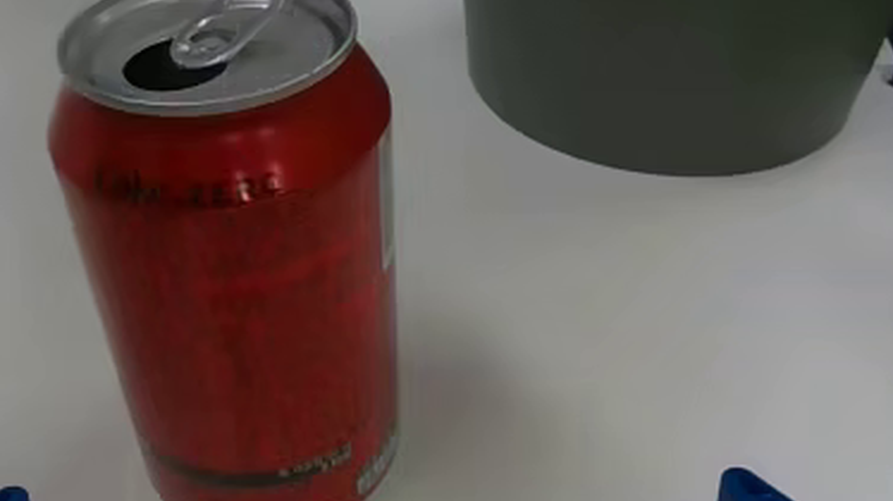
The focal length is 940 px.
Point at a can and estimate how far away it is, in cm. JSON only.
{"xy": [228, 192], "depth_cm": 16.8}
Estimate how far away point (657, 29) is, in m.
0.312
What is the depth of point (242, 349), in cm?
19.1
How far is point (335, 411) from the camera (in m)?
0.212
